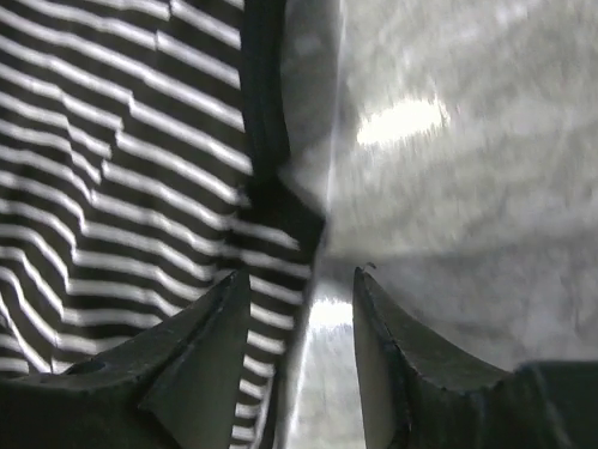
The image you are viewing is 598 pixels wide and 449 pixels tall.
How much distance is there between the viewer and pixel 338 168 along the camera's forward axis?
147mm

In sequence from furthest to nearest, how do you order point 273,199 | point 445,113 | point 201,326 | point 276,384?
point 276,384, point 273,199, point 445,113, point 201,326

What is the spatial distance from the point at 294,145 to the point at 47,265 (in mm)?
99

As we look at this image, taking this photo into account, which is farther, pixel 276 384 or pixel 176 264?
pixel 276 384

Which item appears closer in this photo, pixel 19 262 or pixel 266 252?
pixel 266 252

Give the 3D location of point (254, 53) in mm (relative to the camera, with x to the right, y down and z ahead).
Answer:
(-12, -45, 125)

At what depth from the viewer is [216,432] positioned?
103 mm

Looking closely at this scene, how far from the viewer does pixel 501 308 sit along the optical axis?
0.130 metres

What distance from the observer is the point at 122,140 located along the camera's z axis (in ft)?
0.435

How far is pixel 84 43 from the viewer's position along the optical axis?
164 mm

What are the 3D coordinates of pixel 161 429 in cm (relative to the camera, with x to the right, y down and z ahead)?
(-2.0, 3.0, 6.9)

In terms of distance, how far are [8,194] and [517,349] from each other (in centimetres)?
17.6

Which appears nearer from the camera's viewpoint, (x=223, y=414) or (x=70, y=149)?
(x=223, y=414)

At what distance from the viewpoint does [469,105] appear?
0.125 metres

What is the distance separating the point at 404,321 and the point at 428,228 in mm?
45

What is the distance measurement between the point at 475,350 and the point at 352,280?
0.139 feet

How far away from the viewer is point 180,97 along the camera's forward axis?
124 mm

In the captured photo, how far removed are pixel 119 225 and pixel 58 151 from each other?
1.93 inches

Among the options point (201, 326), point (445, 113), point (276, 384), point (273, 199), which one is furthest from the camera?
point (276, 384)

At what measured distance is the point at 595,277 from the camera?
0.117 meters

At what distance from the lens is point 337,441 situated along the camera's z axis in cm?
16.8

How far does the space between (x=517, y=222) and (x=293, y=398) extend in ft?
0.335

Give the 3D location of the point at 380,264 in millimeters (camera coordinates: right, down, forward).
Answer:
(26, 12, 147)
